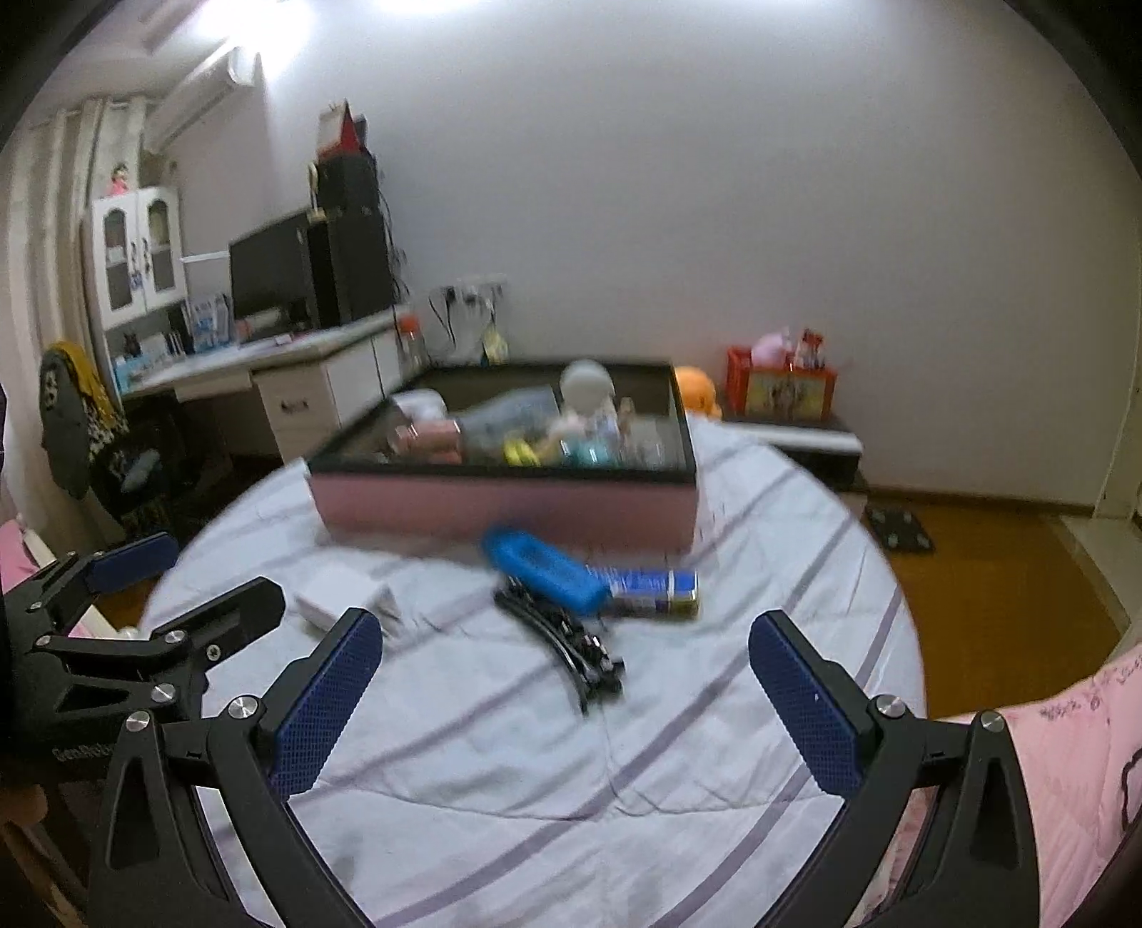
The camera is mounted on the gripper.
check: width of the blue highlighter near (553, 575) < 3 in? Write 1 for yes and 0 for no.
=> 1
